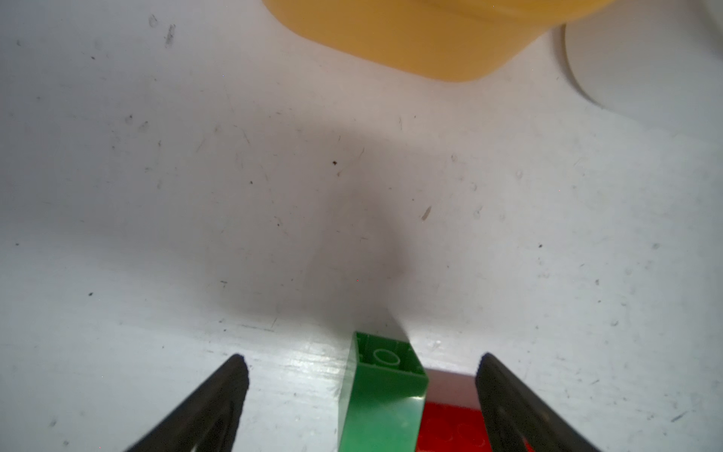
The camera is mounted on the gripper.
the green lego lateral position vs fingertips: 1.1 cm right
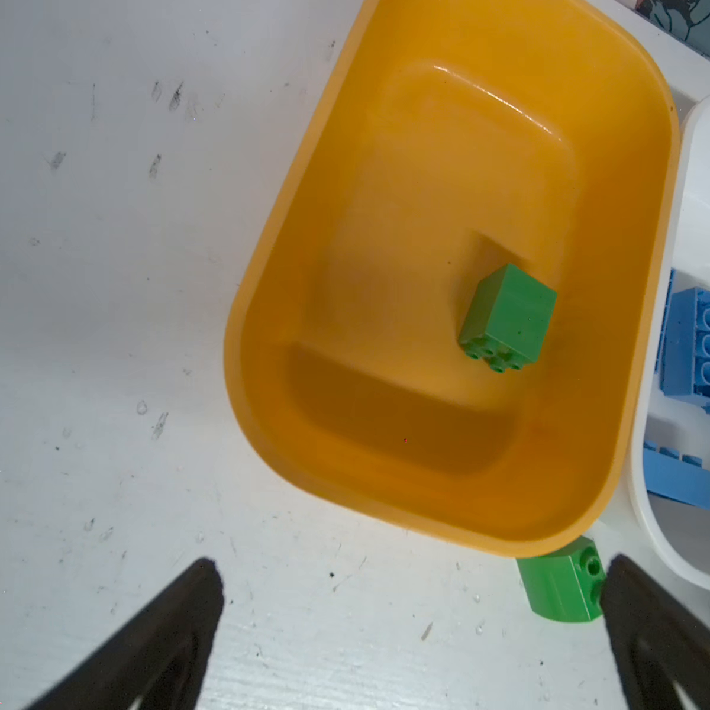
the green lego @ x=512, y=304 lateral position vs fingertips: 5.3 cm right
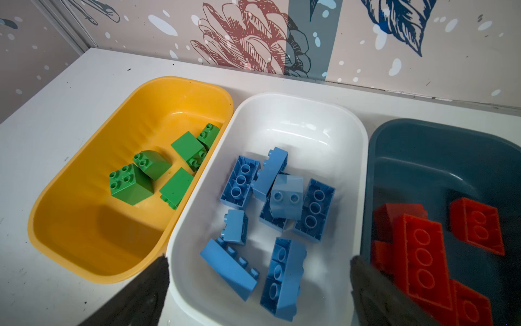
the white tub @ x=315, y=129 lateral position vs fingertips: 8.5 cm right
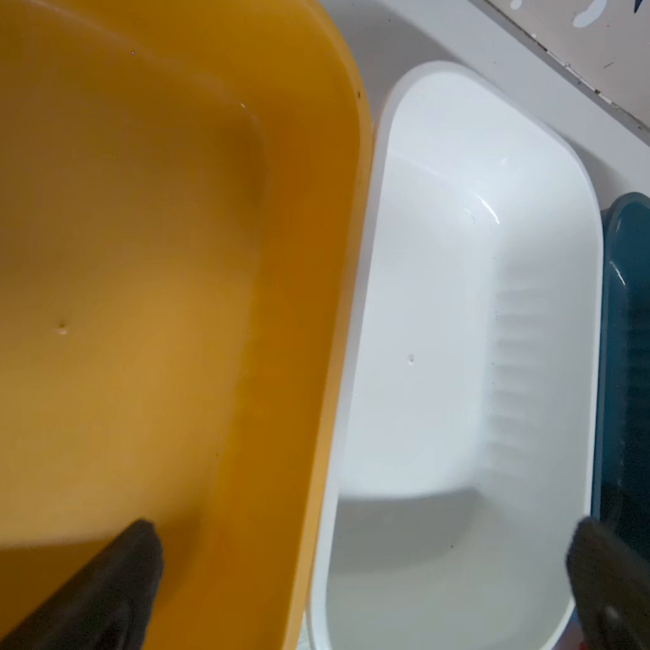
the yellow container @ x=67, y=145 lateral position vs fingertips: 10.8 cm left
